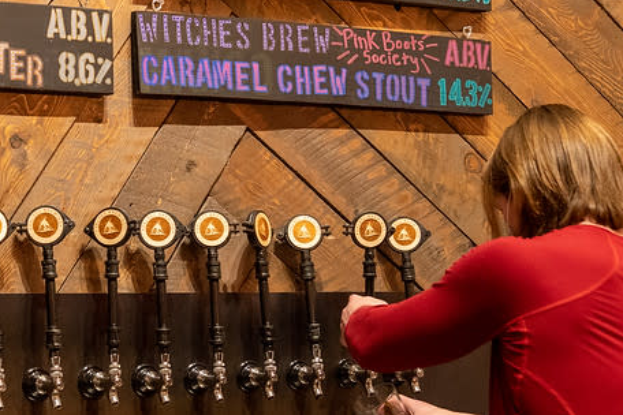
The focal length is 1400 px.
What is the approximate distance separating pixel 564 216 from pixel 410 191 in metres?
1.16

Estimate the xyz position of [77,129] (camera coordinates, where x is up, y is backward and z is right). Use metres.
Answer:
(0.17, -3.03, -0.51)

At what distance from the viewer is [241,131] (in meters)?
3.26

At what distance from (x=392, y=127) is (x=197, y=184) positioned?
1.86ft

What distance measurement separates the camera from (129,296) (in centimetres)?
302

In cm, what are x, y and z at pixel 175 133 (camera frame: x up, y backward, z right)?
(17, -316, -31)

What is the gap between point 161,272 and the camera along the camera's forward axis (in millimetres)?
2988

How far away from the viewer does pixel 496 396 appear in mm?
2327

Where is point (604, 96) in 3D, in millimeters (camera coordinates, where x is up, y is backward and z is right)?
(297, -3835, 775)

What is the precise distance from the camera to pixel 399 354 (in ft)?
7.82

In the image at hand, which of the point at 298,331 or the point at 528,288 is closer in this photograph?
the point at 528,288

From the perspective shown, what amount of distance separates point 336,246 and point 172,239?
0.49 metres

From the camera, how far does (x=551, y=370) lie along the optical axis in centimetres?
221

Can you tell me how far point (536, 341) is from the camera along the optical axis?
2.22 meters

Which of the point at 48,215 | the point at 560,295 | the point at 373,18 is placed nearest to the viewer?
the point at 560,295

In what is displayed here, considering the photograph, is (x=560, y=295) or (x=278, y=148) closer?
(x=560, y=295)

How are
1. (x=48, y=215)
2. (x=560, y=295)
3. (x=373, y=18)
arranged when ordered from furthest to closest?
(x=373, y=18), (x=48, y=215), (x=560, y=295)

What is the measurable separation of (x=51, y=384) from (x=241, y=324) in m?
0.51

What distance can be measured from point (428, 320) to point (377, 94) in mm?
1198

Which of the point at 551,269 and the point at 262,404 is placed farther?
the point at 262,404

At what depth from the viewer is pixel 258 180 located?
3269 mm

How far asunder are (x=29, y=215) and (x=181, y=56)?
1.71ft

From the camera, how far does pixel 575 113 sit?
244 centimetres
